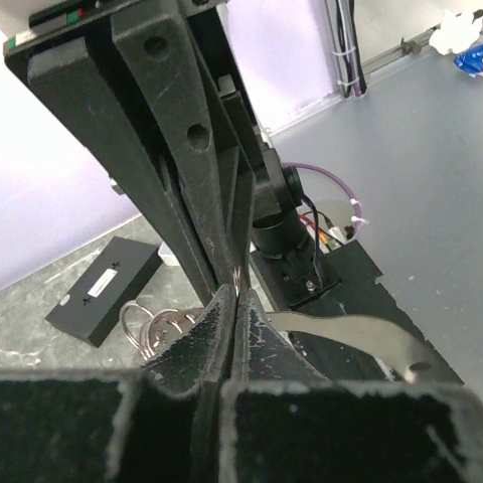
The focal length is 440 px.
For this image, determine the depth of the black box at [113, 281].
The black box at [113, 281] sits about 24.0 inches away.
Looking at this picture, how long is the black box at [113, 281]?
6.2 inches, roughly.
